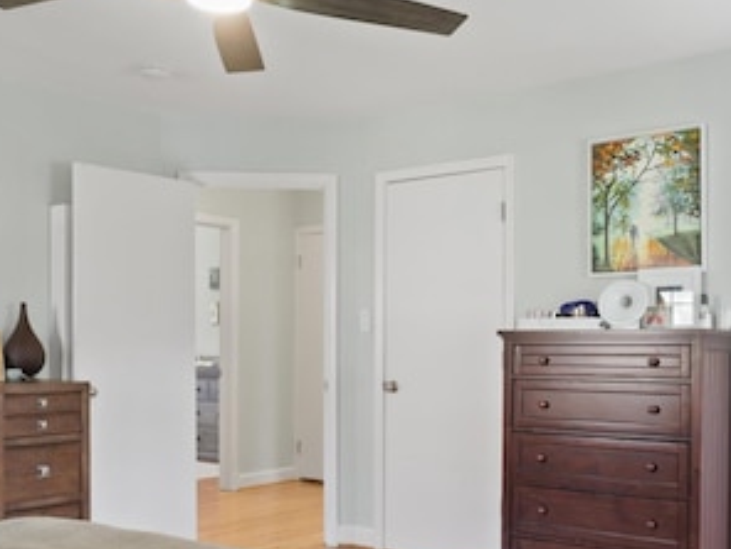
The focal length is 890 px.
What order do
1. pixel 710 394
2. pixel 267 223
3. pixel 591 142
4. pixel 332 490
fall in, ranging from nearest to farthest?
pixel 710 394, pixel 591 142, pixel 332 490, pixel 267 223

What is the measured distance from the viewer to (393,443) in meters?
4.78

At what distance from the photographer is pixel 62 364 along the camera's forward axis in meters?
4.39

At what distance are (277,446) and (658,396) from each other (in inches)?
174

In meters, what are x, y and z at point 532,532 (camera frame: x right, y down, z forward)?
(0.71, 1.09, 3.65)

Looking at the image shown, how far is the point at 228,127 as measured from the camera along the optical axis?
5.17 meters

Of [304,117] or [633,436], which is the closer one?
[633,436]

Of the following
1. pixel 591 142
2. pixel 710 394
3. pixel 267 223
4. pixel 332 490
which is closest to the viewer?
pixel 710 394

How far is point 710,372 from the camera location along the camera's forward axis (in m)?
3.38

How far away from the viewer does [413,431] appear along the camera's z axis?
471 centimetres

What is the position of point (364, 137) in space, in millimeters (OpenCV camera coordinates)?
(0, -744, 5048)

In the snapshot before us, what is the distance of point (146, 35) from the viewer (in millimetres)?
3820

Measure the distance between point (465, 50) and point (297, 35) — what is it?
72 cm

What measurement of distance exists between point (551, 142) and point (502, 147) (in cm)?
27

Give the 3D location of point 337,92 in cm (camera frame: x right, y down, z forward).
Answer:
(-14, -90, 461)

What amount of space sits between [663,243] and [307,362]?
396cm

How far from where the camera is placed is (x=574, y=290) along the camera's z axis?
13.7ft

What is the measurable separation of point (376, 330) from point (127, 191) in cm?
148

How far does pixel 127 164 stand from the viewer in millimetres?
4935

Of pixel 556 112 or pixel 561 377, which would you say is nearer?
pixel 561 377

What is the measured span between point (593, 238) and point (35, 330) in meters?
2.71

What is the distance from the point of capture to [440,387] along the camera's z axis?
15.2ft
